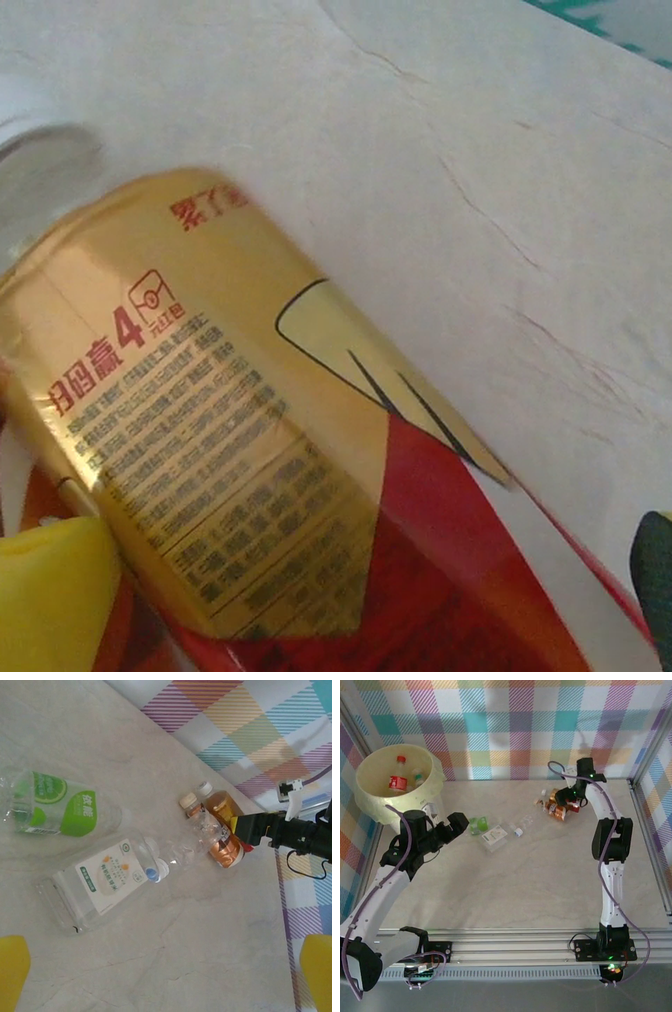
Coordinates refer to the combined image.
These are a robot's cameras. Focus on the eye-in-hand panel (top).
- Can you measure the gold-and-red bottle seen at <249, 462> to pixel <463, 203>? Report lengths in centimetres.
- 10.6 centimetres.
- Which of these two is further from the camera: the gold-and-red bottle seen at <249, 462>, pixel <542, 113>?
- Pixel <542, 113>.
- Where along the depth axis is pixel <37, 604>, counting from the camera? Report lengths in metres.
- 0.074 metres.
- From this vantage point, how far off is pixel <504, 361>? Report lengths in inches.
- 6.0 inches.
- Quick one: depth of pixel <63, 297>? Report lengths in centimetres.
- 8.8 centimetres.
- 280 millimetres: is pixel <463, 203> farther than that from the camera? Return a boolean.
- False
